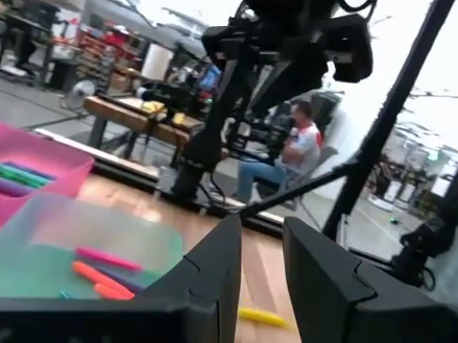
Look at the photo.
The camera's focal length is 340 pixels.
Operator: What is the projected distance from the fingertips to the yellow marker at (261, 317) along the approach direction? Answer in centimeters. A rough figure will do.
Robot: 24 centimeters
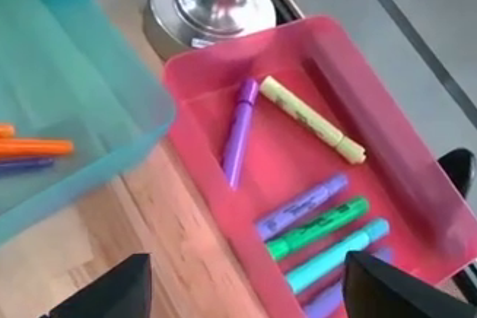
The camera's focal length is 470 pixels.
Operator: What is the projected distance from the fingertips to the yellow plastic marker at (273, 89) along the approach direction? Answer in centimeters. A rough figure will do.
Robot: 36 centimeters
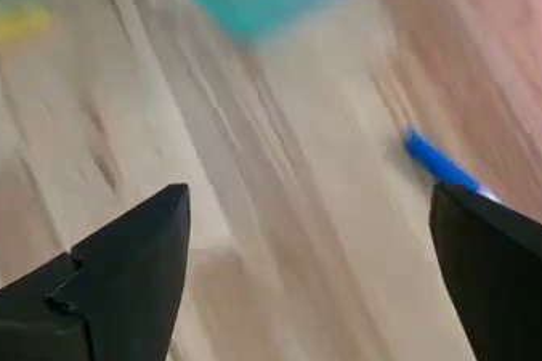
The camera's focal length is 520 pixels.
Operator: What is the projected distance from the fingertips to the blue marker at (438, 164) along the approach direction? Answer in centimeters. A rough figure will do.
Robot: 15 centimeters
